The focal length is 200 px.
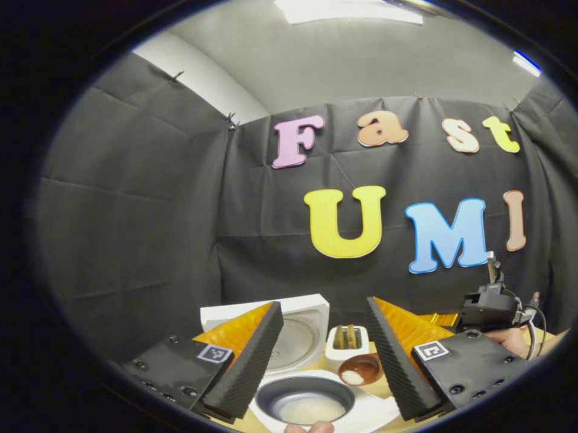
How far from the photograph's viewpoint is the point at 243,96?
6.081ft

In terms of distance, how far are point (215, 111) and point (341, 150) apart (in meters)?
0.87

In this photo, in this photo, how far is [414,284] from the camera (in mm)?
605

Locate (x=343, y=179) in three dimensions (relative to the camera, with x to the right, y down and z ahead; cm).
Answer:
(24.0, -19.0, 82.0)

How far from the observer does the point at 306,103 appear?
2194 mm

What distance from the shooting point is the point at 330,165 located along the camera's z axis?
2.836 ft

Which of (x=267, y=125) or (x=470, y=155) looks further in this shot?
(x=267, y=125)

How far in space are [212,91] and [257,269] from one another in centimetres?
186.3

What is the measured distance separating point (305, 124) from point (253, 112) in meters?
1.54

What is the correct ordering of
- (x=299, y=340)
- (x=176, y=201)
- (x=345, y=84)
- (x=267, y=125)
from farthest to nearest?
(x=345, y=84), (x=267, y=125), (x=176, y=201), (x=299, y=340)

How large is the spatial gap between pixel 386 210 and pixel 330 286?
1.426 ft

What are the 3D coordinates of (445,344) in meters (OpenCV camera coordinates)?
(0.072, 0.073, 0.049)

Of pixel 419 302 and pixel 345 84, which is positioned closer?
pixel 419 302

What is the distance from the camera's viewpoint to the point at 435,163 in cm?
61.9

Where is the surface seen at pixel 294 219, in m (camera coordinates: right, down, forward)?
(0.025, 0.017, 0.871)

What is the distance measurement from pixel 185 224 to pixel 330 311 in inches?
31.80

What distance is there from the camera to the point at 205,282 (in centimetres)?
86.9

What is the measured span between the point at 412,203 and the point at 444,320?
618mm

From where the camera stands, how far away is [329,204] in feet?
2.66

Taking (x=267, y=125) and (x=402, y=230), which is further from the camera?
(x=267, y=125)

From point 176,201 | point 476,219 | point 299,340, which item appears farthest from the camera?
point 176,201

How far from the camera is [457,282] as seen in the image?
0.51 meters

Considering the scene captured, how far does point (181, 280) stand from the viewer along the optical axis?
74.7 cm
